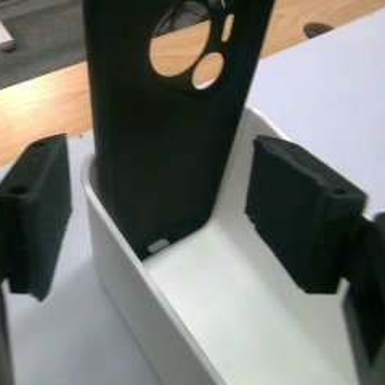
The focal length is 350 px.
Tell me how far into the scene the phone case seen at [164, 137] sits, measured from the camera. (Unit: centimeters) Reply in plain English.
It's roughly 15.5 cm from the lens.
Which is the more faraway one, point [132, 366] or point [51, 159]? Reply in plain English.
Farther: point [132, 366]
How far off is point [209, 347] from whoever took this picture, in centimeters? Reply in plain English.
Looks like 20.1 cm.
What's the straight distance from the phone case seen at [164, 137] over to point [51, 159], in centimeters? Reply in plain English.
It comes to 7.0 cm.
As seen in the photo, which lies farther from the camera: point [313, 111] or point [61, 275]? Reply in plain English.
The more distant is point [313, 111].
